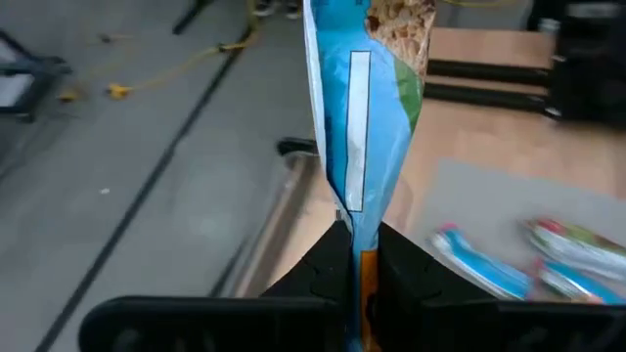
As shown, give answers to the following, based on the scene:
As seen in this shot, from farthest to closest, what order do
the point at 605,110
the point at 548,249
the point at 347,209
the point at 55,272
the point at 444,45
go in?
the point at 55,272 > the point at 444,45 > the point at 605,110 > the point at 548,249 > the point at 347,209

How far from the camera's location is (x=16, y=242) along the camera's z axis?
1833 mm

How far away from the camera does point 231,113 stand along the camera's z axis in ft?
6.451

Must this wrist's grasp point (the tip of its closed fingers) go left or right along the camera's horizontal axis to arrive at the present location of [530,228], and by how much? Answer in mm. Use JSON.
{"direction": "right", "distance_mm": 254}

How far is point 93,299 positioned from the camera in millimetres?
1527

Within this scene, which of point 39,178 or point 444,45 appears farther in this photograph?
point 39,178

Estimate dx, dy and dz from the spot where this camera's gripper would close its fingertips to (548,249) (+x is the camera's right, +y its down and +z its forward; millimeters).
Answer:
(270, 66, 268)

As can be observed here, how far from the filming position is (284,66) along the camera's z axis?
207.1 centimetres

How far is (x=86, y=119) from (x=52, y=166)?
0.403m

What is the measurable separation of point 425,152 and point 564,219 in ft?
0.649

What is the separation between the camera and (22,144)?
7.550 feet

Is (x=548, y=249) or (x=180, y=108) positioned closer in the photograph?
(x=548, y=249)

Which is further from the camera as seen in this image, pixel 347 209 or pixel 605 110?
pixel 605 110

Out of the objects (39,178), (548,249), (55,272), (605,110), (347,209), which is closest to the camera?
(347,209)

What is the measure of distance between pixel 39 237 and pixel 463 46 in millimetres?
2313

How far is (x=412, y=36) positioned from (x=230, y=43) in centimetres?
254.1

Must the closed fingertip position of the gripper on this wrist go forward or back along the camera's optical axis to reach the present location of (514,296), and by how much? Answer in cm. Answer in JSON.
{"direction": "forward", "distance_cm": 24.8}

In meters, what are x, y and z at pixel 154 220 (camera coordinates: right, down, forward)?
(-0.868, 0.222, 1.691)

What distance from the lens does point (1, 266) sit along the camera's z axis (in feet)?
5.773

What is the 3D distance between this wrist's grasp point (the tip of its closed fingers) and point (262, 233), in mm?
378

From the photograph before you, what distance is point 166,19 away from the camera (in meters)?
2.754

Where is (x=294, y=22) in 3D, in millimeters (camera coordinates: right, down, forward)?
(-151, -1144, 2295)

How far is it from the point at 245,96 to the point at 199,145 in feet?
1.400

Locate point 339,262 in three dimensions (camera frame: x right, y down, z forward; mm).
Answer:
(6, 19, 73)

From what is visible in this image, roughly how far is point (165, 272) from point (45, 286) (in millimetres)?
699

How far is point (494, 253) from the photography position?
15.67 inches

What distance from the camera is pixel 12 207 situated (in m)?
1.983
